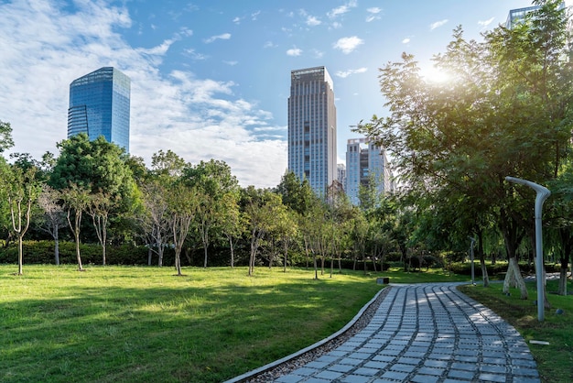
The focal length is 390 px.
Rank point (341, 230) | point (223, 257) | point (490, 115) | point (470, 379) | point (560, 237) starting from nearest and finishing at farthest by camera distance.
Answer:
point (470, 379) < point (490, 115) < point (560, 237) < point (341, 230) < point (223, 257)

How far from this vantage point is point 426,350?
6.27 m

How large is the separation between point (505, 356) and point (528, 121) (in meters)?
6.48

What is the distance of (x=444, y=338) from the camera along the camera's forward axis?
7148 millimetres

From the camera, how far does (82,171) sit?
92.6ft

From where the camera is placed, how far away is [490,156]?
1045 cm

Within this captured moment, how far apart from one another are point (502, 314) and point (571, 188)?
368cm

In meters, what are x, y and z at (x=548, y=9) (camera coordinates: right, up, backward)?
(6.41, 4.44, -9.42)

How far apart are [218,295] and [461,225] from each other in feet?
32.6

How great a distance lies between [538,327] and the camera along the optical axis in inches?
316

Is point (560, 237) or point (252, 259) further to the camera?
point (252, 259)

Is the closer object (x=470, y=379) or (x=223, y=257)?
(x=470, y=379)

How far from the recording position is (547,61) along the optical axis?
10.4 metres

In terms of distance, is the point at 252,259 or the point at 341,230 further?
the point at 341,230

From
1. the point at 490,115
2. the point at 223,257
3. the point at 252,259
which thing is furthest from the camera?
the point at 223,257

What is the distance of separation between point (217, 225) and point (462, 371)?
74.9 feet

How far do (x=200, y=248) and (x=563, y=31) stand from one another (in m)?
28.0

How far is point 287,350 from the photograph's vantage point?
6.30 metres

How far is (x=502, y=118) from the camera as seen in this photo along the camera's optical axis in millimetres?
10359

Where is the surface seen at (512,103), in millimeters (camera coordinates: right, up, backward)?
(5963, 2310, -10188)

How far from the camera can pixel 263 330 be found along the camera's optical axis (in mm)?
7355

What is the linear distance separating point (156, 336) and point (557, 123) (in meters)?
9.77

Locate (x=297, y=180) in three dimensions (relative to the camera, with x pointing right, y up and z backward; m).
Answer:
(1.27, 1.27, -42.94)
